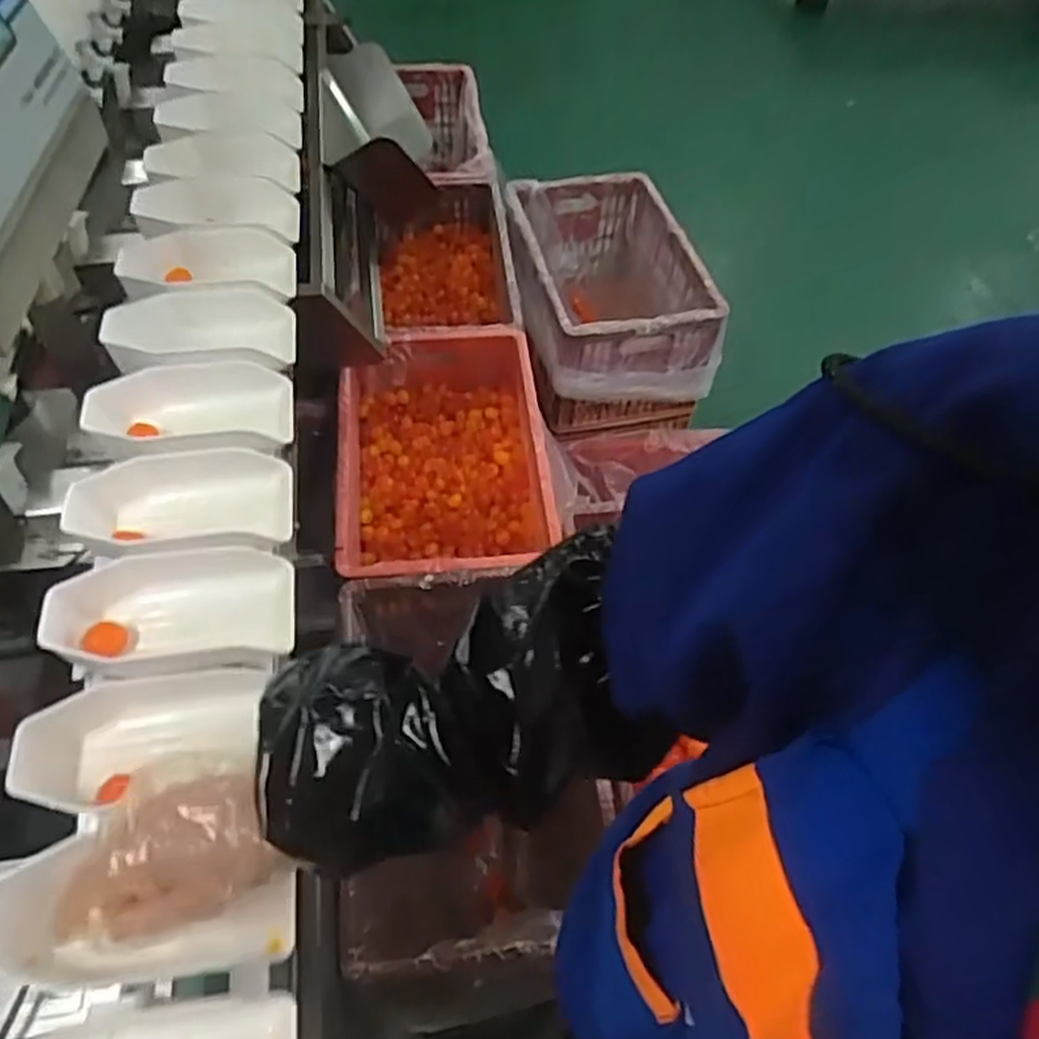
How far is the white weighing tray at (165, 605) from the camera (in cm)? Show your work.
Endpoints: (37, 624), (295, 601)
Real span ≈ 20.2 cm
Apparent span = sqrt((295 - 37)^2 + (624 - 601)^2) = 259 px
Focal length ≈ 780 px
Depth = focal length * real span / apparent span = 780 * 20.2 / 259 = 60.8 cm
